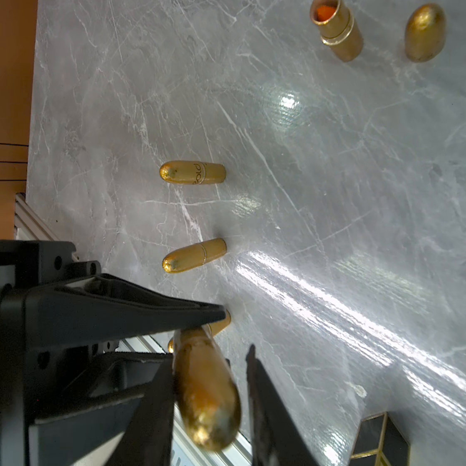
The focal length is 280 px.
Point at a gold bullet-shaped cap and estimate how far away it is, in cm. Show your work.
Pixel: (424, 34)
Opposite edges: (405, 31), (445, 33)
Span in the image = √((445 - 405)² + (33 - 31)²) = 40 px
Physical span ≈ 2.1 cm
Depth = focal length × physical span / span in the image = 280 × 2.1 / 40 = 14.7 cm
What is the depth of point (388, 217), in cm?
19.1
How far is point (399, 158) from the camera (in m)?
0.184
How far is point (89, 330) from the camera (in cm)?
11.1
